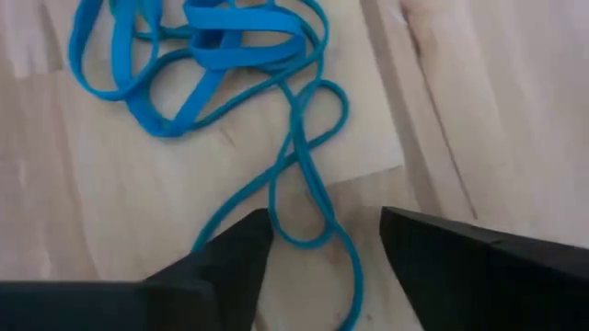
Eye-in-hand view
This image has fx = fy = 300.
Question: From where this photo was taken, how far away is the spot at (327, 51)? Tell me briefly.
Answer: 100 mm or so.

Question: For this image, determine the depth of the spot at (314, 101). Tell me briefly.
Answer: Depth: 99 mm.

Question: Give me the depth of the spot at (38, 193). Tell me briefly.
Answer: It's roughly 88 mm from the lens.

Question: Camera-to-spot at (134, 82) range? Tell me briefly.
Answer: I'd say 90 mm.

